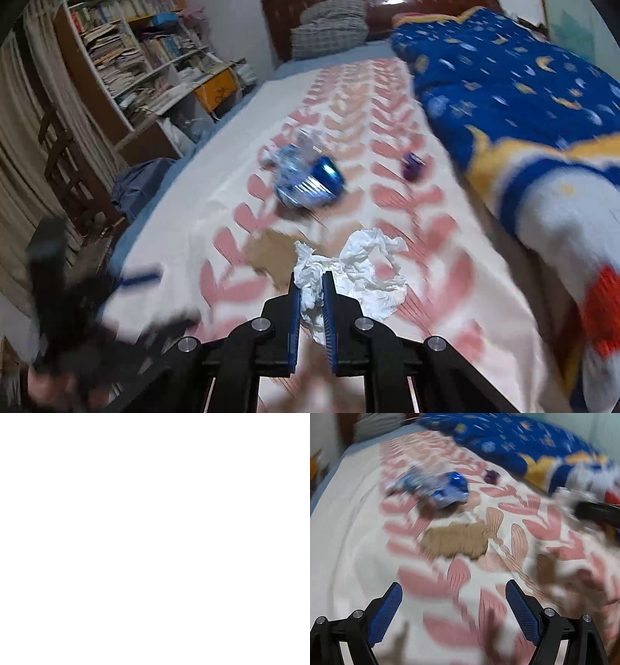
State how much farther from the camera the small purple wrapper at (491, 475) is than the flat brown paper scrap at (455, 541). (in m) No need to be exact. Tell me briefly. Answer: About 0.13 m further away.
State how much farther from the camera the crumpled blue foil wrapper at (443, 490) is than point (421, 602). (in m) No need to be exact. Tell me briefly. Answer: About 0.10 m further away.
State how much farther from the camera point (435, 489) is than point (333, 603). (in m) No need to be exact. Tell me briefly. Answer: About 0.11 m further away.
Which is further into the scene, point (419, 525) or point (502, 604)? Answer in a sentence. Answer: Point (419, 525), it's more distant.
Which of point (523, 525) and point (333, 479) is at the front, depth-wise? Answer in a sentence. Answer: Pretty sure it's point (523, 525).
